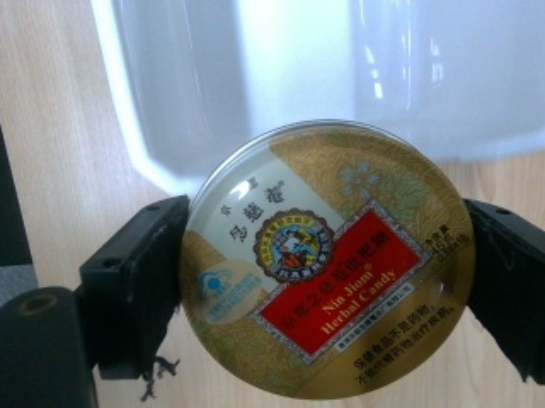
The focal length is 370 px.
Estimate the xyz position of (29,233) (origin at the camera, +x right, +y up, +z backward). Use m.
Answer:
(-0.171, -0.021, -0.264)

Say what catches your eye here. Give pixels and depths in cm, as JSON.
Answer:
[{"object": "round gold tin", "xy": [327, 255], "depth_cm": 8.1}]

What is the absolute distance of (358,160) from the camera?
0.08 m

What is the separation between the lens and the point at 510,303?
3.06 inches

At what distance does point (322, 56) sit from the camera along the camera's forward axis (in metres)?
0.25

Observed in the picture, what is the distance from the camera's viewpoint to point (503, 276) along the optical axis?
79 mm

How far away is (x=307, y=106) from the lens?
0.843 feet

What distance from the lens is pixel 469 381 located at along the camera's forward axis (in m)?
0.33

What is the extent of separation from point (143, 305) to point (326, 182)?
0.143 ft

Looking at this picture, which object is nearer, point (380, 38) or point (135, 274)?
point (135, 274)

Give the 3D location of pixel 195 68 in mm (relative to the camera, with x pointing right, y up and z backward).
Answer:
(-51, 90, -247)

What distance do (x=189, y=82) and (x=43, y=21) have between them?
0.10 metres

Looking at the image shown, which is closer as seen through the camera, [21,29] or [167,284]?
[167,284]

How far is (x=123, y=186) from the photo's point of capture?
262 millimetres

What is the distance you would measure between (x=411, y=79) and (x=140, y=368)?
25.5 cm

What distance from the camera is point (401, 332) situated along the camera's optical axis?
86 millimetres

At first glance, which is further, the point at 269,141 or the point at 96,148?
the point at 96,148

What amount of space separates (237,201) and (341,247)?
0.03m
